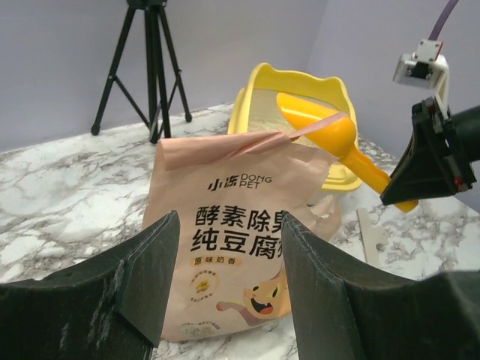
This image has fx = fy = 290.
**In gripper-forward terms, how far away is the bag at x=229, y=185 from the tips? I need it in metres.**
Around 0.092 m

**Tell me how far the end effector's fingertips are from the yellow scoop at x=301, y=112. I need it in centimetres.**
Around 26.4 cm

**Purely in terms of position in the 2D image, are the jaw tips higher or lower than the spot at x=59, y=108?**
Lower

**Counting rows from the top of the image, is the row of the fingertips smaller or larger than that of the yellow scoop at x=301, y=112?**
Larger

